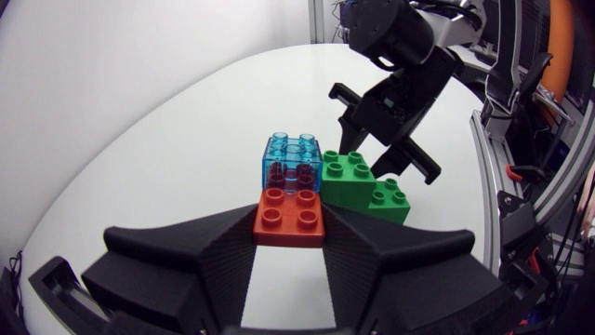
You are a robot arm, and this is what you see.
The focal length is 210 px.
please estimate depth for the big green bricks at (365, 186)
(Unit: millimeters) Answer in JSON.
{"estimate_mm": 110}
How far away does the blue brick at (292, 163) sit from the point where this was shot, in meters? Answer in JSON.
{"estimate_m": 0.110}
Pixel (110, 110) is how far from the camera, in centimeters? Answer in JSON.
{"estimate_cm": 45.3}
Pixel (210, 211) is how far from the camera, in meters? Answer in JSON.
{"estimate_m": 0.287}
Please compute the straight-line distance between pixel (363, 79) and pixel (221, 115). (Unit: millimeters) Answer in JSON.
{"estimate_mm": 417}
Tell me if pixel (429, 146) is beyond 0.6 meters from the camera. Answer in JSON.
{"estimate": false}
